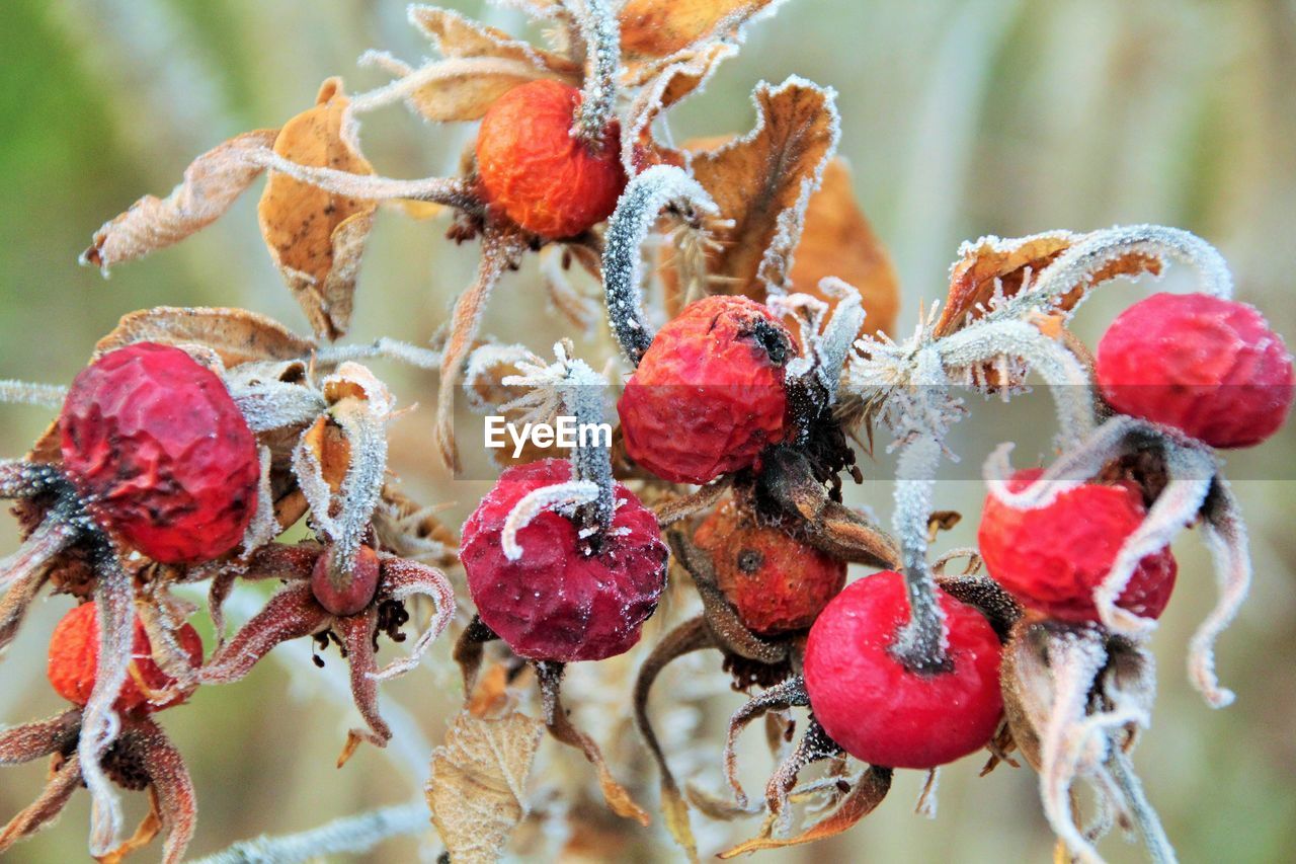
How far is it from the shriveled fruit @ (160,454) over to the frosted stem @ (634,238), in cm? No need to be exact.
roughly 4 centimetres
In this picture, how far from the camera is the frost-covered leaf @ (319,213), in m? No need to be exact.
roughly 0.14 metres
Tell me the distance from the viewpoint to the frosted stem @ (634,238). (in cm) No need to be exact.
roughly 12 centimetres
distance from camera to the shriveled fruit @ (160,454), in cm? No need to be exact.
roughly 11 centimetres
